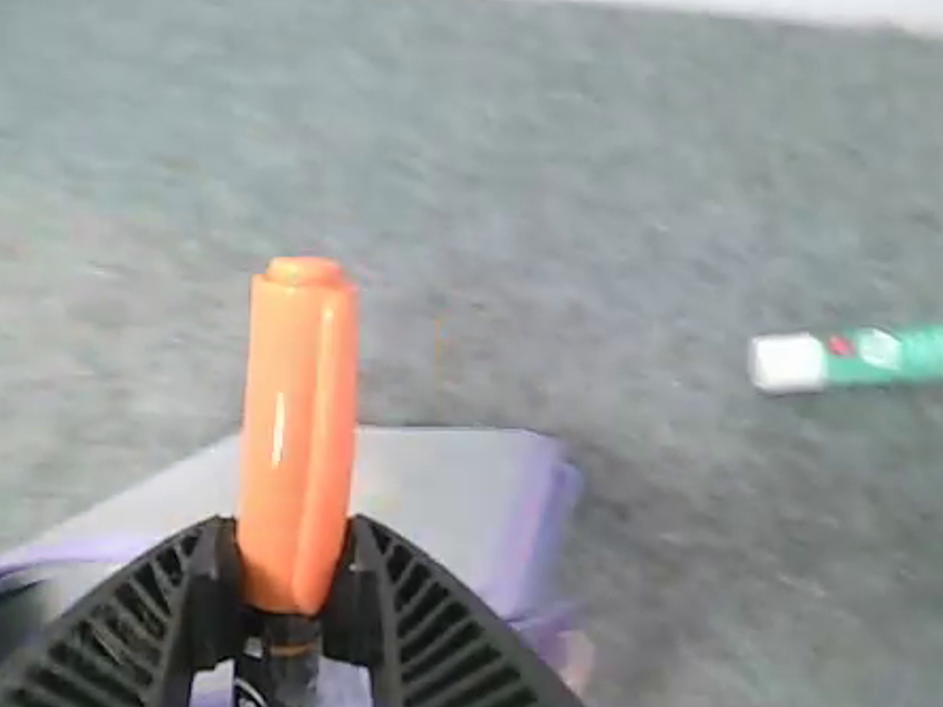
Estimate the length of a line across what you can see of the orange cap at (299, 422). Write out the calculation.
Real span ~ 4.6 cm
Edge pixels: (286, 615), (311, 257)
Span in the image = sqrt((311 - 286)**2 + (615 - 257)**2) = 359 px
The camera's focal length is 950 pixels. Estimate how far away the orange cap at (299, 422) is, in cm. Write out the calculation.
Depth = focal length * real span / span in the image = 950 * 4.6 / 359 = 12.2 cm
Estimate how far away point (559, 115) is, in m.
0.449
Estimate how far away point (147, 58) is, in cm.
51.5
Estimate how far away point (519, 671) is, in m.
0.097
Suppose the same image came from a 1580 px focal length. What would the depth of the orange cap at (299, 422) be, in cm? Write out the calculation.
Depth = focal length * real span / span in the image = 1580 * 4.6 / 359 = 20.2 cm
